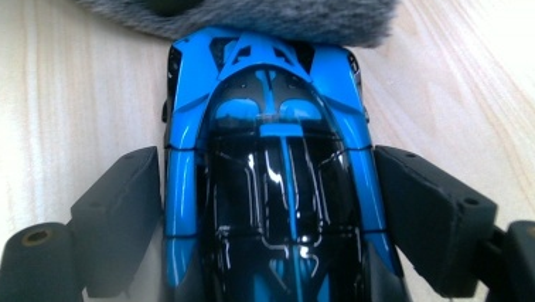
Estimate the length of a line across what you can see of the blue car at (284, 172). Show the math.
Actual size ≈ 5.5 cm
Opposite edges: (167, 172), (375, 172)
Size in pixels = 375 - 167 = 208 px
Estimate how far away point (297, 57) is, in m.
0.09
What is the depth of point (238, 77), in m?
0.09
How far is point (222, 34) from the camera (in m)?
0.10
